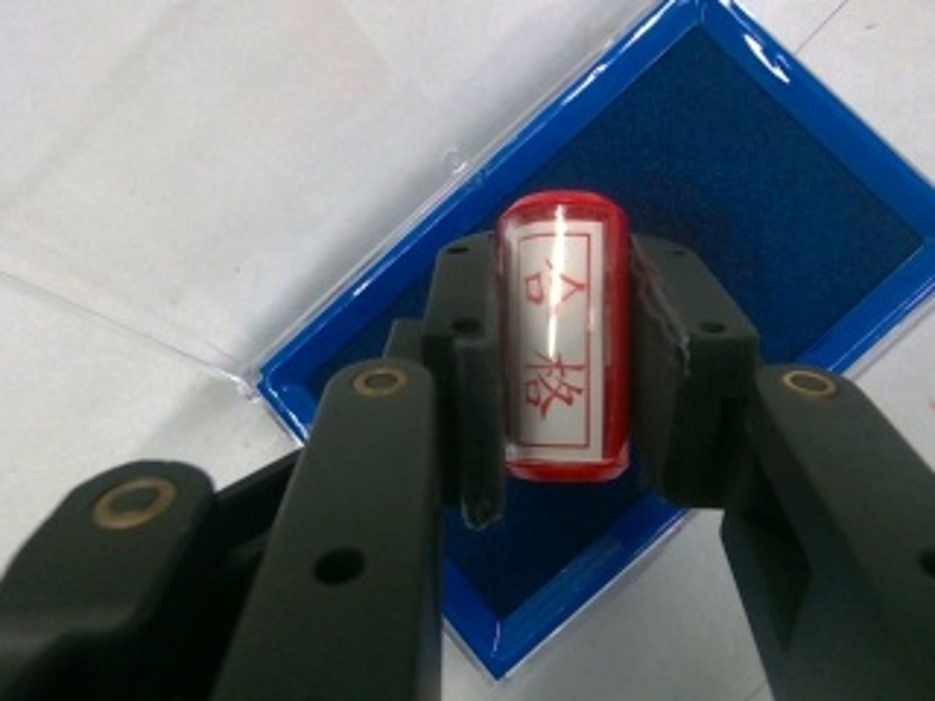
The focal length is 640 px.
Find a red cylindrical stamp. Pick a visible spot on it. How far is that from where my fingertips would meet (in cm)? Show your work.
Where the fingertips would meet: pixel (545, 323), depth ≈ 10.8 cm
Red cylindrical stamp: pixel (562, 238), depth ≈ 10.1 cm
Forward = object depth - fingertip depth = 10.1 - 10.8 = -0.7 cm
Right of the fingertips ≈ 0.2 cm
Down from the fingertips ≈ -1.3 cm
Total distance = √(forward² + right² + down²) = √((-0.7)² + 0.2² + (-1.3)²) = 1.5 cm
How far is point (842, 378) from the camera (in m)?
0.081
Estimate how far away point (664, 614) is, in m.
0.140
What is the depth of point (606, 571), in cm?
12.8
